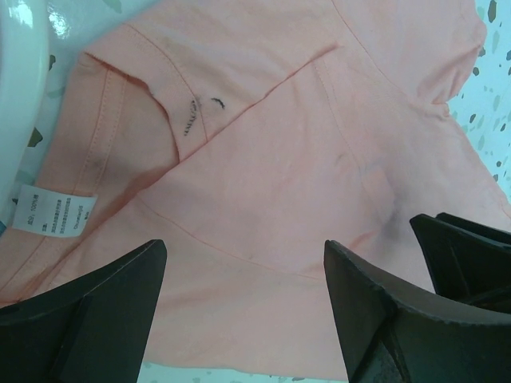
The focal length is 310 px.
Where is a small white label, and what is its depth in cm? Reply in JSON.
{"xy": [49, 213], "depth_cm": 16.3}
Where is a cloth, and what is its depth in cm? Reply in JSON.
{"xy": [243, 132], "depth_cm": 21.5}
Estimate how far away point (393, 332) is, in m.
0.07
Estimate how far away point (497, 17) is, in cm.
32.7
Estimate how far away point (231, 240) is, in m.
0.24
